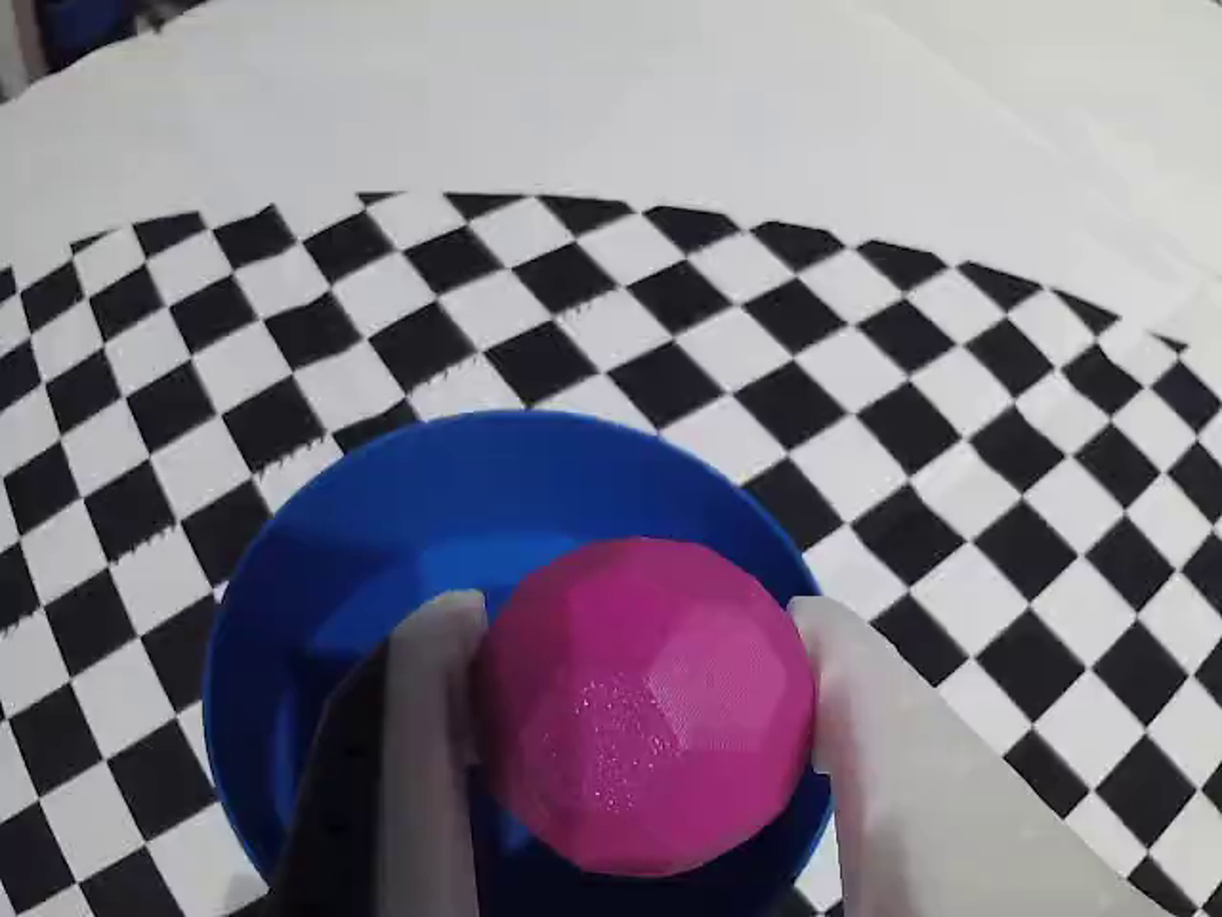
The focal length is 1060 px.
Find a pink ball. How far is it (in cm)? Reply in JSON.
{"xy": [646, 679], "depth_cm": 10.0}
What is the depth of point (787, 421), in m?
0.235
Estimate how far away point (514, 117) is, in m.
0.287
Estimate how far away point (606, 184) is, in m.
0.274
